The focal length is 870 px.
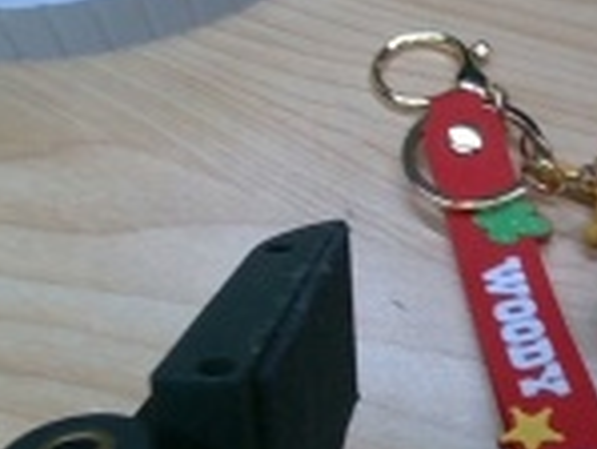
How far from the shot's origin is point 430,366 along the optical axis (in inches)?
6.30

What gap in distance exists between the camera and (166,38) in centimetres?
22.0

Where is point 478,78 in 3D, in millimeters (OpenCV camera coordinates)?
(41, -33, 194)

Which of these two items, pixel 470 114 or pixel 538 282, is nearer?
pixel 538 282

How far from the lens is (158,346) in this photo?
0.568 feet

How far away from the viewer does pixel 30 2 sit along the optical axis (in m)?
0.213

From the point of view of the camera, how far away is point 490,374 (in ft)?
0.496

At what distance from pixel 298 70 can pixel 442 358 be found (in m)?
0.081

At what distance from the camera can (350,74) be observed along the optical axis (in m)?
0.205

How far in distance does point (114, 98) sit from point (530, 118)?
94mm

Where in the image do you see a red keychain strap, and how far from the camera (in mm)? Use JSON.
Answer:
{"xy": [538, 382], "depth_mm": 145}

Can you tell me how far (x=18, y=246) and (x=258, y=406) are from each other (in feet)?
0.434

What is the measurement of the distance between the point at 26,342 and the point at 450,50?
0.358 feet

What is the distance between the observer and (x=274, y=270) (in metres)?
0.087

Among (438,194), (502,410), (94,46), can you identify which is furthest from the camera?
(94,46)

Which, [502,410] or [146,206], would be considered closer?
[502,410]

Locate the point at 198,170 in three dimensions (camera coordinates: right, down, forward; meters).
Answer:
(-0.020, -0.011, 0.196)

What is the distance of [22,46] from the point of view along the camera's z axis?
0.220 meters
